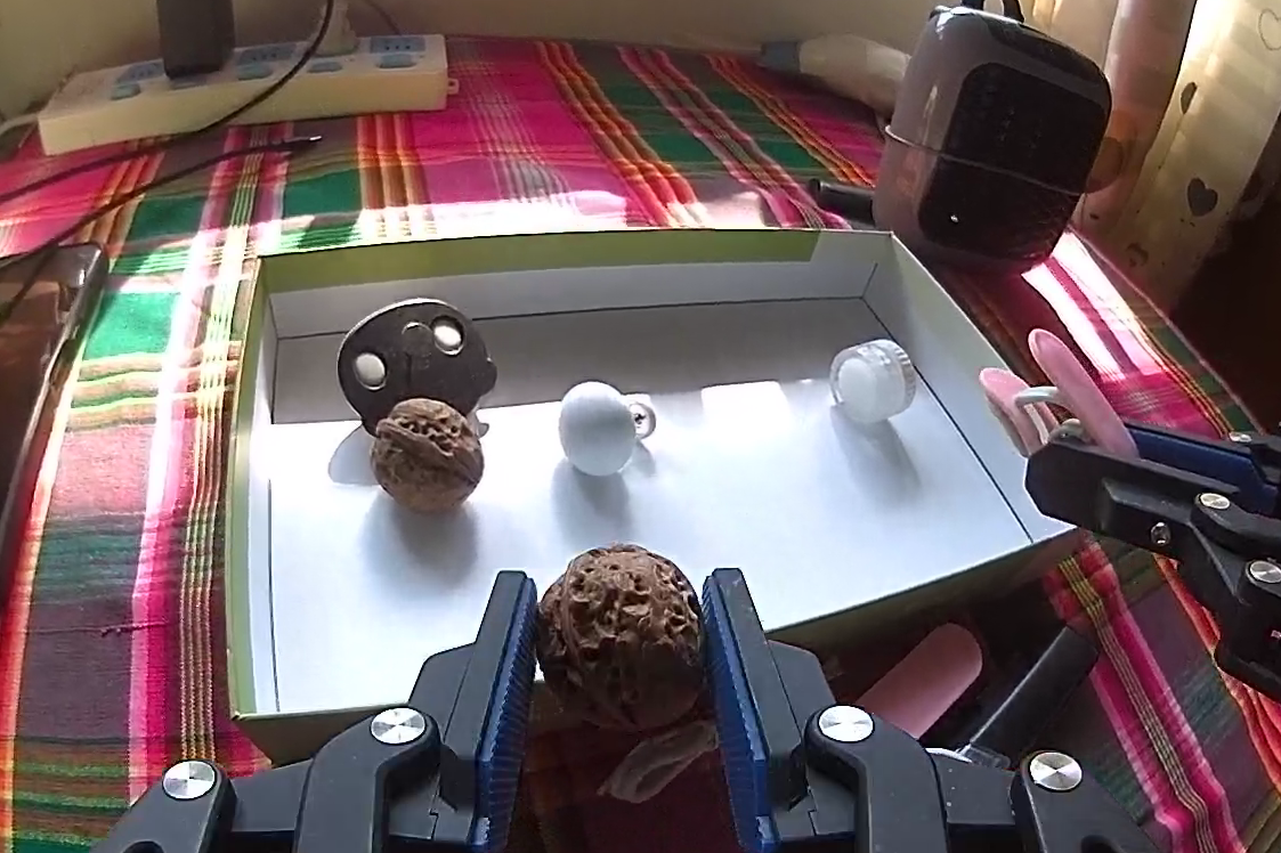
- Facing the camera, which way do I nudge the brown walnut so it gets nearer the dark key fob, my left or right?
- right
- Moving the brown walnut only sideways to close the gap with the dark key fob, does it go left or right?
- left
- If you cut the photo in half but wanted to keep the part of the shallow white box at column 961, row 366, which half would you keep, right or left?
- right
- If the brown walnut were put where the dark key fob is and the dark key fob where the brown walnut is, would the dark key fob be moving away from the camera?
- no
